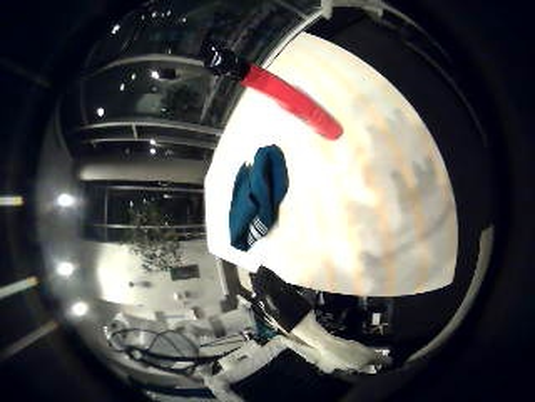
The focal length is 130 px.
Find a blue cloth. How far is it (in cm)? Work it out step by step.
Position in the image: (261, 183)
Edges: (239, 249), (274, 145)
Span in the image = sqrt((274 - 239)**2 + (249 - 145)**2) = 110 px
Actual span ~ 32.3 cm
Distance from the camera = focal length * actual span / span in the image = 130 * 32.3 / 110 = 38.2 cm
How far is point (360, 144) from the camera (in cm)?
19.9
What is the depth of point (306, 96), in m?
0.154
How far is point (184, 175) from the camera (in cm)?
254.5
